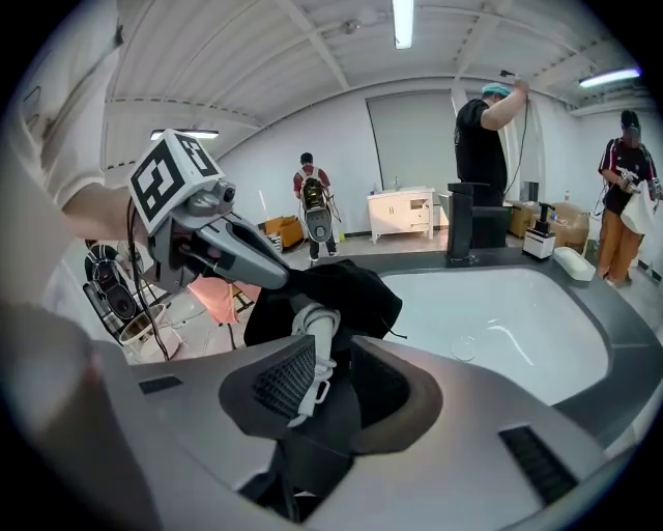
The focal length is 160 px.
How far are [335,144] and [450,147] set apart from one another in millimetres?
2028

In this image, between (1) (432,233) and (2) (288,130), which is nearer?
(1) (432,233)

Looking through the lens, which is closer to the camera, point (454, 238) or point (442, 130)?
point (454, 238)

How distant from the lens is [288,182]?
121.01 inches

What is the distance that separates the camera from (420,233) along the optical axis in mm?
2509

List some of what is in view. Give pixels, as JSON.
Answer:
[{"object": "white plastic hair dryer", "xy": [314, 328]}]

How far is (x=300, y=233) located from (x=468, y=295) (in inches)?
129.95

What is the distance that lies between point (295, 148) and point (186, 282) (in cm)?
347.9

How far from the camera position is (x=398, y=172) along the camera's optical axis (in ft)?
8.020

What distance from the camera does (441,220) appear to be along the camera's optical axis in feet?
7.794

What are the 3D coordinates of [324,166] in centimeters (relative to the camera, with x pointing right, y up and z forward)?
(-15.2, 177.3, 272.2)

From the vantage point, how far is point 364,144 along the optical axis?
235.5 cm

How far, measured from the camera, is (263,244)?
18.2 cm

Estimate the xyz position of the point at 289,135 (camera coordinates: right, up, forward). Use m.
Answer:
(-0.875, 2.522, 2.634)

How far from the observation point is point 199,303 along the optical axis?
1.981 m

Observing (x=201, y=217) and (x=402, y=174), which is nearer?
(x=201, y=217)

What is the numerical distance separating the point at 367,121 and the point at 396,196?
58.26 inches

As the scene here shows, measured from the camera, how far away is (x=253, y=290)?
108.7 centimetres
